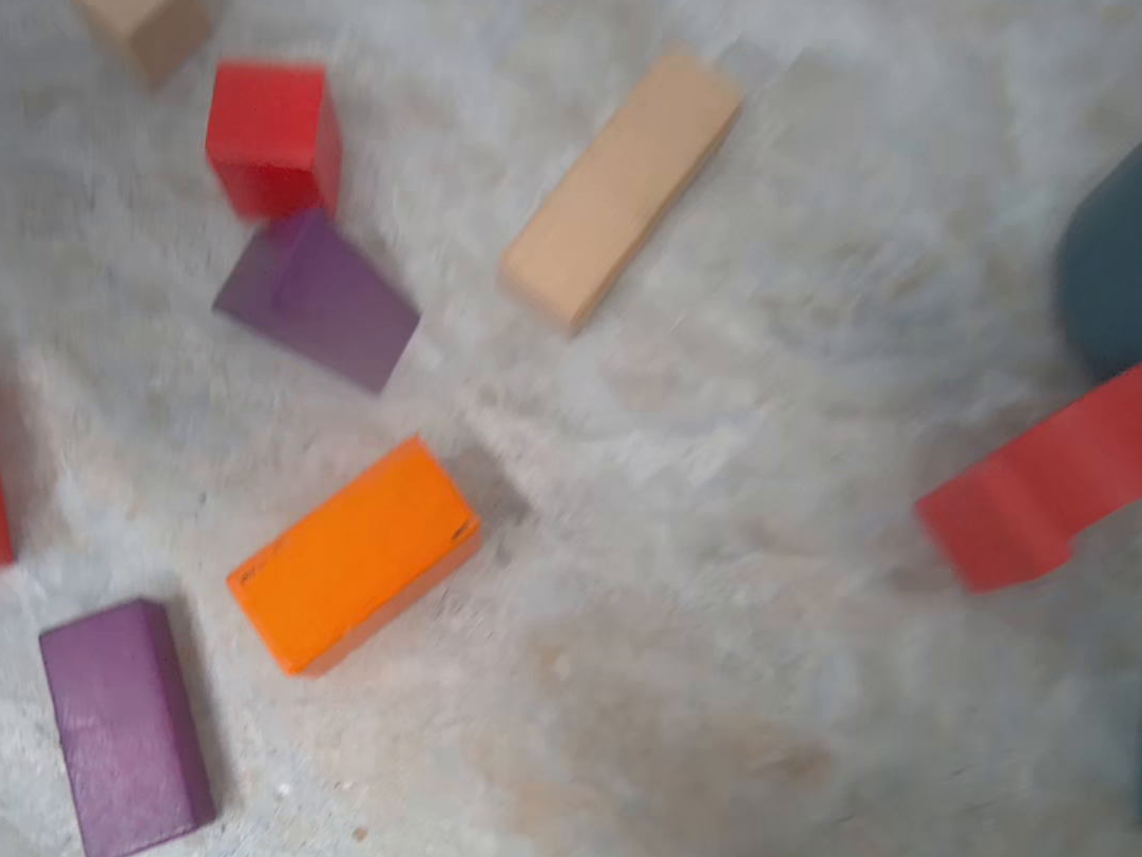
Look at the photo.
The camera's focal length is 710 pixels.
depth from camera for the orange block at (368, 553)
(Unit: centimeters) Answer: About 18 cm.
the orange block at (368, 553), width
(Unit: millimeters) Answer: 31 mm or so.
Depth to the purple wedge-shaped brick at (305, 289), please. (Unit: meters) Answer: The depth is 0.19 m.
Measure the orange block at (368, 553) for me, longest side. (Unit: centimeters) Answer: About 6 cm.
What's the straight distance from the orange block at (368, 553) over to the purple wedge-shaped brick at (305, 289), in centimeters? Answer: It's about 7 cm.
